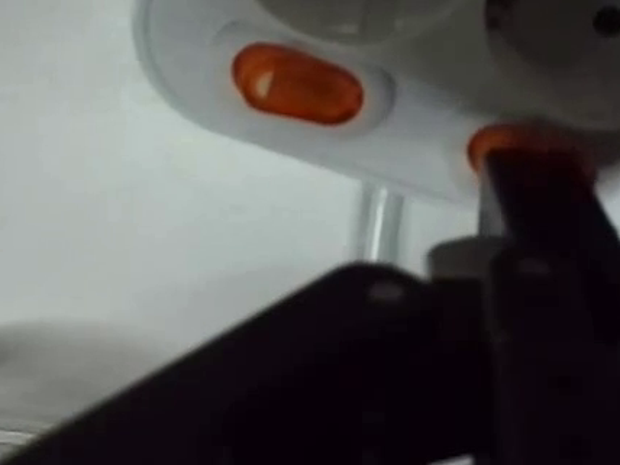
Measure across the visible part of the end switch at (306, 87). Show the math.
Physical size ≈ 2.3 cm
Edge pixels: (231, 68), (364, 103)
Size in pixels = √((364 - 231)² + (103 - 68)²) = 138 px
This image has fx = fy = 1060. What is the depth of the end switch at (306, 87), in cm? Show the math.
Depth = focal length × physical size / size in pixels = 1060 × 2.3 / 138 = 17.7 cm
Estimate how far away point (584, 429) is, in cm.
9.1
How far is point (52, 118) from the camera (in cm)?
23.8
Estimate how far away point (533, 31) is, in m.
0.174
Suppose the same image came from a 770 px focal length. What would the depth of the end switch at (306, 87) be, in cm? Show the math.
Depth = focal length × physical size / size in pixels = 770 × 2.3 / 138 = 12.8 cm
